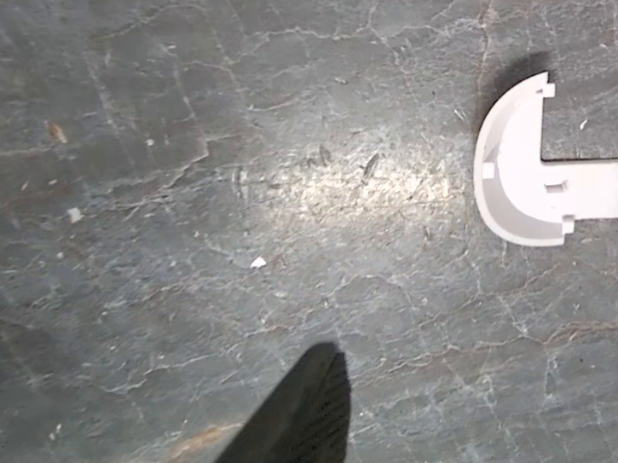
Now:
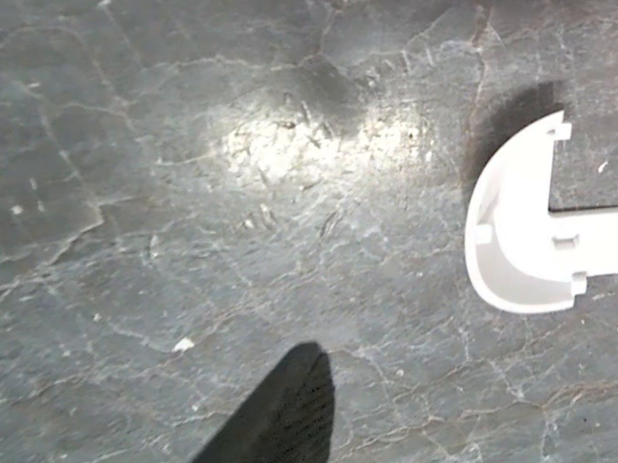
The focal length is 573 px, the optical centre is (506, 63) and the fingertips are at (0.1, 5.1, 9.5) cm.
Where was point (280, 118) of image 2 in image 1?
[337, 76]
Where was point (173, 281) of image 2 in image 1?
[254, 207]
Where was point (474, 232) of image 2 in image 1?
[481, 170]
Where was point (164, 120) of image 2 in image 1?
[257, 76]
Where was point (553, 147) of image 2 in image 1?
[542, 104]
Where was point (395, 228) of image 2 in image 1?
[421, 168]
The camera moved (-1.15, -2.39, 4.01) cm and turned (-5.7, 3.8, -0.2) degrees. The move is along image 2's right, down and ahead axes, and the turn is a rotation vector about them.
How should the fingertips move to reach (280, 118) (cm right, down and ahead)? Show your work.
Match in image 1: (337, 76)
Lens distortion: small
Without the rotation = (337, 76) rotated by (5.7, -3.8, 0.2) degrees = (294, 18)
Disparity in y = 18 - 118 = -100 px
Pixels from centre = 18 - 63 = -45 px
Depth = (focal length × move down - pixels from centre × move ahead) / disparity = (573 × (-2.39) - (-45) × 4.01) / (-100) = (-1369.47 - (-180.45)) / (-100) = -1189.02 / (-100) = 11.9 cm
Right of the camera = (x - centre x) × depth / focal length = (280 - 506) × 11.9 / 573 = -4.7 cm
Down from the camera = (y - centre y) × depth / focal length = (118 - 63) × 11.9 / 573 = 1.1 cm
From the fingertips = (right, down, depth) - fingertips = (-4.7, 1.1, 11.9) - (0.1, 5.1, 9.5) = (-4.8, -4.0, 2.4) cm
Would closing now pinch that exact spot? no
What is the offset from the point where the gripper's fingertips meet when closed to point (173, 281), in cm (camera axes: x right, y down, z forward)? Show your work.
Match in image 1: (254, 207)
Lens distortion: small
Without the rotation = (254, 207) rotated by (5.7, -3.8, 0.2) degrees = (212, 150)
Disparity in y = 150 - 281 = -131 px
Pixels from centre = 150 - 63 = 87 px
Depth = (focal length × move down - pixels from centre × move ahead) / disparity = (573 × (-2.39) - 87 × 4.01) / (-131) = (-1369.47 - 348.87) / (-131) = -1718.34 / (-131) = 13.1 cm
Right of the camera ≈ -7.6 cm
Down from the camera ≈ 4.7 cm
From the fingertips = (right, down, depth) - fingertips = (-7.6, 4.7, 13.1) - (0.1, 5.1, 9.5) = (-7.7, -0.4, 3.6) cm
Would closing now pinch that exact spot? no
